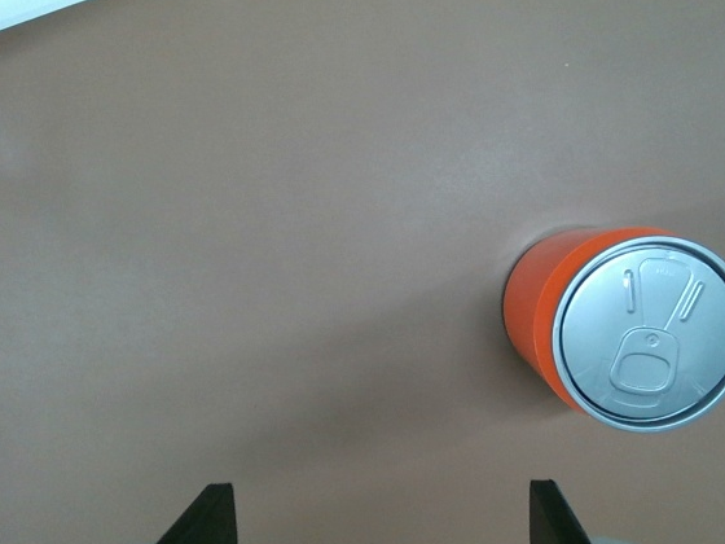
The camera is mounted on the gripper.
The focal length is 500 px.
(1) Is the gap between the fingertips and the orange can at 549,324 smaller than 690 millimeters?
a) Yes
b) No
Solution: a) Yes
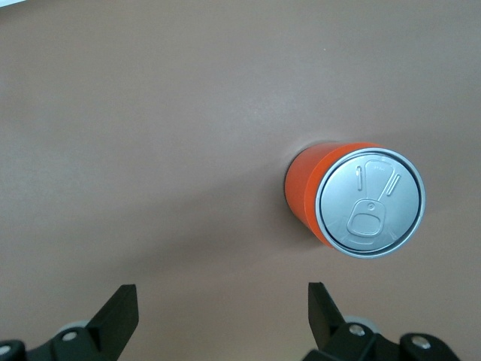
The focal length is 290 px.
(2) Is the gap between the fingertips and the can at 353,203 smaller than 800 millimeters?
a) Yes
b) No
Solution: a) Yes
